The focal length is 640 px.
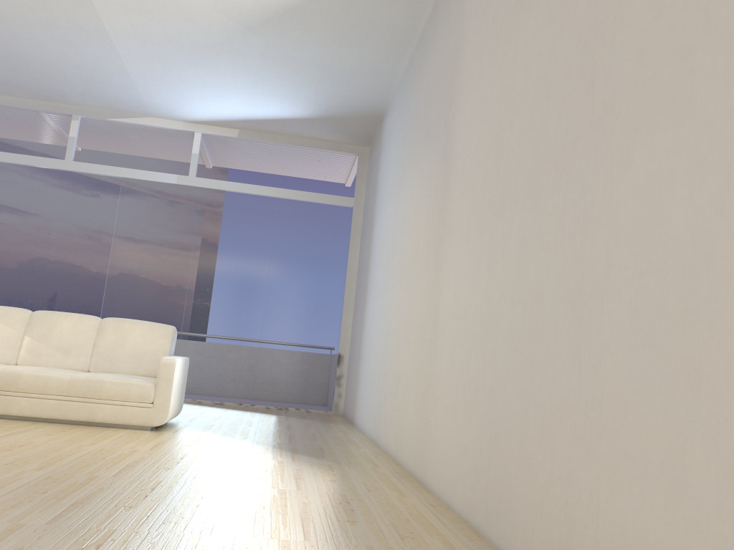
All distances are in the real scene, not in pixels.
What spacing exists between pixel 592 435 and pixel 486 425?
926 mm

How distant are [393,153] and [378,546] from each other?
180 inches

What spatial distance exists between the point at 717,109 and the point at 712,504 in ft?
2.82

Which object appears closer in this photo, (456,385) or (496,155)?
(496,155)

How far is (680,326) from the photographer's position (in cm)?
148

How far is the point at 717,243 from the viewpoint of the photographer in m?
1.38

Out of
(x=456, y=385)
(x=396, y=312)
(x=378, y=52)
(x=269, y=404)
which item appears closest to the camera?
(x=456, y=385)

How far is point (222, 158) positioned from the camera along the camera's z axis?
31.1 feet

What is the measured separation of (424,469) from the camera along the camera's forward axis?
3671 mm

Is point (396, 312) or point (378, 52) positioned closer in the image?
point (396, 312)

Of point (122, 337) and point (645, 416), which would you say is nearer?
point (645, 416)

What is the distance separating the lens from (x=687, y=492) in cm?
139

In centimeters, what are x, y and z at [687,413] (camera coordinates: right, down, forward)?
(71, 31, 142)

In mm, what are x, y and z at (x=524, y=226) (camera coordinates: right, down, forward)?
(629, -194, 2543)

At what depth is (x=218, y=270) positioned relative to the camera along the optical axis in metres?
8.19

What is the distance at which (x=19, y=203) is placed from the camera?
1223 cm

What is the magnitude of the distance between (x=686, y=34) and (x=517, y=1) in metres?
1.54

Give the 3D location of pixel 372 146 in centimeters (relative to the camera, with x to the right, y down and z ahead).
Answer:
(7, -168, 830)

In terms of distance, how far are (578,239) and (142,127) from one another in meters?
7.60

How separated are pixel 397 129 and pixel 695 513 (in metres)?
5.30

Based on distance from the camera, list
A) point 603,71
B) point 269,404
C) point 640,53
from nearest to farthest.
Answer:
point 640,53 → point 603,71 → point 269,404

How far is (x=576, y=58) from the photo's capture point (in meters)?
2.23

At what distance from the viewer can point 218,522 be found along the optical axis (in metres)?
2.42
